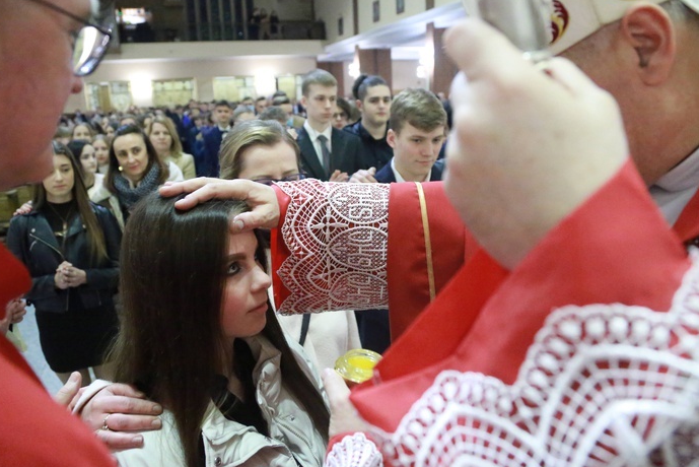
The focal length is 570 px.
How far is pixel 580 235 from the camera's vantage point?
0.44m

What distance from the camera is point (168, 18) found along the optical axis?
2235cm

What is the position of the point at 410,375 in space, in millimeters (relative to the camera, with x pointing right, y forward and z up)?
(61, 576, -142)

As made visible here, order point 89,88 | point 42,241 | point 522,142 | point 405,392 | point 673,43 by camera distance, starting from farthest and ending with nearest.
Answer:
1. point 89,88
2. point 42,241
3. point 673,43
4. point 405,392
5. point 522,142

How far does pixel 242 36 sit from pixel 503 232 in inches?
910

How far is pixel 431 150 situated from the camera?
2973 mm

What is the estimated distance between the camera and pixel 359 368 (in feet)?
4.13

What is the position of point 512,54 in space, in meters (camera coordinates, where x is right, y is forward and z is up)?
(0.13, 0.44, 0.14)

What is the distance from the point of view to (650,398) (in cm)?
42

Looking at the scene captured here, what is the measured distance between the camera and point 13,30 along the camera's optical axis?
61 centimetres

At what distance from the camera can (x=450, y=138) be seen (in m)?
0.50

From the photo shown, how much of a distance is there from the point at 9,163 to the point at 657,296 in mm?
669

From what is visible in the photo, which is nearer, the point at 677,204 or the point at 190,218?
the point at 677,204

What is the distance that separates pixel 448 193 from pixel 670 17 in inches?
16.4

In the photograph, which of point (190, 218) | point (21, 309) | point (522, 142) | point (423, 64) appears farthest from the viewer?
point (423, 64)

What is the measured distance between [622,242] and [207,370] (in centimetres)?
112

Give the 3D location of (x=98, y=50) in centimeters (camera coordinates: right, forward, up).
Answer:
(-38, 86, 28)

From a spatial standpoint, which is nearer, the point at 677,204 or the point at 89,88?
the point at 677,204

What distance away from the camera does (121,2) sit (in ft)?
72.6

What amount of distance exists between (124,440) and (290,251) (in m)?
0.52

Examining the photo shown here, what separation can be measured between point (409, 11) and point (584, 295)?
12891mm

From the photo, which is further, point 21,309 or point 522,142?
point 21,309

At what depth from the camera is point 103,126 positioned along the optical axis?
10.7 metres
